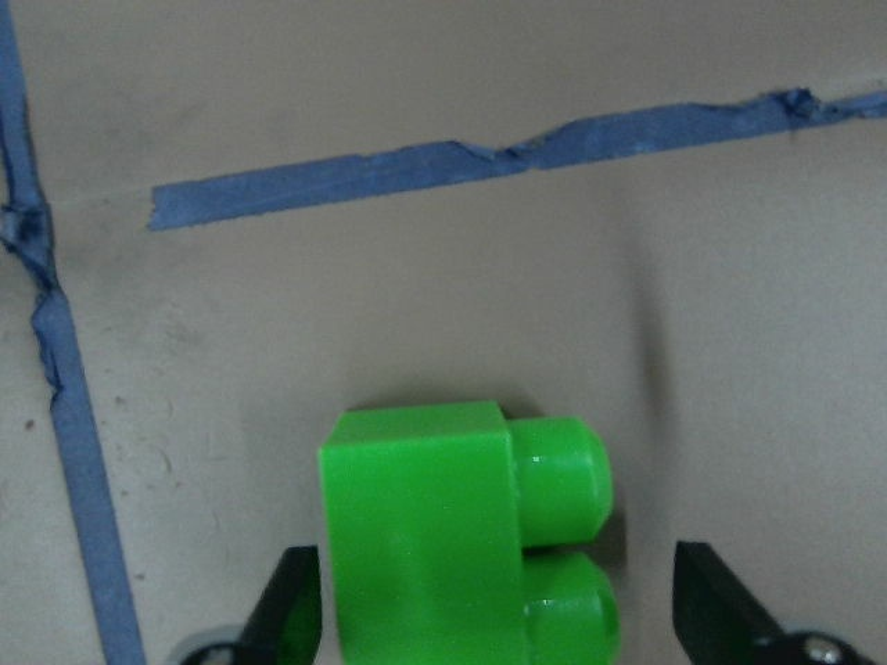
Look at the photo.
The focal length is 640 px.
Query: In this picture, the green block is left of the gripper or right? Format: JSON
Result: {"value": "left"}
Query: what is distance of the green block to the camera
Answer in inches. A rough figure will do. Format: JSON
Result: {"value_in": 5}
